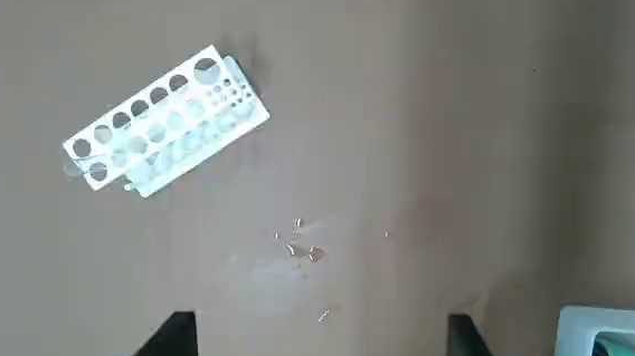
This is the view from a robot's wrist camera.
Q: Which way should I slide the crop box to centre the white perforated rack at (202, 104), right or left?
A: left
Q: If a marble started at the white perforated rack at (202, 104) and rolled straight toward the left edge of the photo, would it cross the photo's centre line?
A: no
